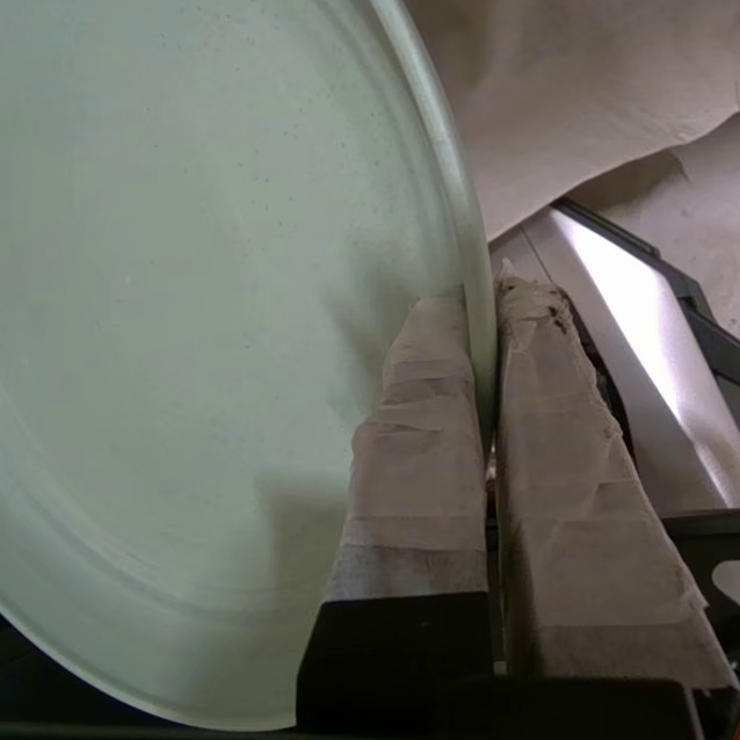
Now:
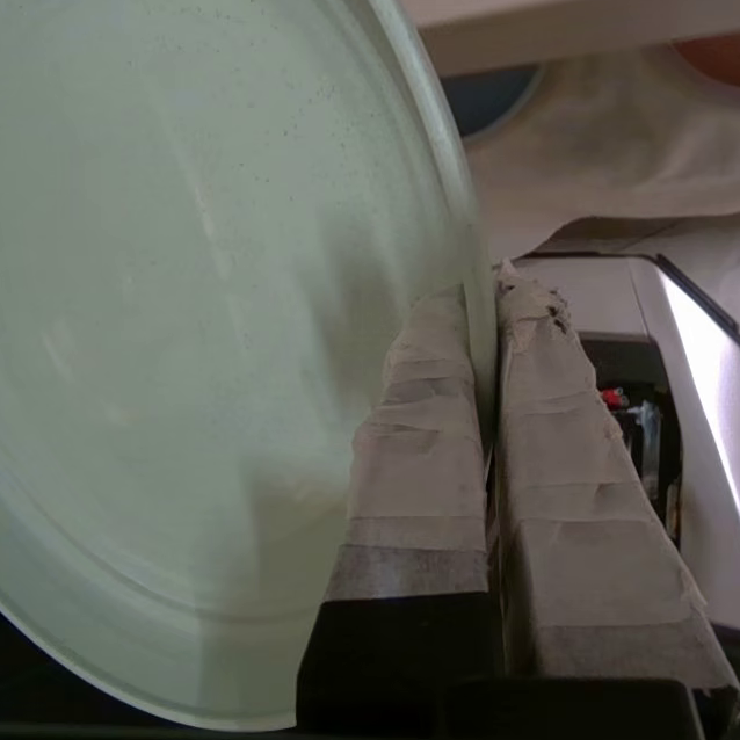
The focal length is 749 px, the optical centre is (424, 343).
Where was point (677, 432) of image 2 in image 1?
[615, 390]
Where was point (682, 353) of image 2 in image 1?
[600, 300]
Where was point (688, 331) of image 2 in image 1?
[601, 274]
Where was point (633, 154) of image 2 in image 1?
[442, 45]
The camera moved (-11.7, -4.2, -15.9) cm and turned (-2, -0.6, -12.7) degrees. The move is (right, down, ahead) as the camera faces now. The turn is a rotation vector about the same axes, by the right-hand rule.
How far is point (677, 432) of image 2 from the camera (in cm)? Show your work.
Same point in image 1: (615, 390)
Lens distortion: small
Corrected for the turn = (615, 390) rotated by (2, 0.6, 12.7) degrees = (611, 406)
Shift in x = 611 − 677 = -66 px
Pixels from centre = 611 − 424 = 187 px
Depth = (focal length × move right − pixels from centre × move ahead) ÷ shift = (749 × (-11.7) − 187 × (-15.9)) ÷ (-66) = (-8763.3 − (-2973.3)) ÷ (-66) = -5790 ÷ (-66) = 87.7 cm
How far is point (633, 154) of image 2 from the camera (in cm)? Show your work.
Same point in image 1: (442, 45)
Lens distortion: small
Corrected for the turn = (442, 45) rotated by (2, 0.6, 12.7) degrees = (519, 27)
Shift in y = 27 − 154 = -127 px
Pixels from centre = 27 − 343 = -316 px
Depth = (focal length × move down − pixels from centre × move ahead) ÷ shift = (749 × (-4.2) − (-316) × (-15.9)) ÷ (-127) = (-3145.8 − 5024.4) ÷ (-127) = -8170.2 ÷ (-127) = 64.3 cm
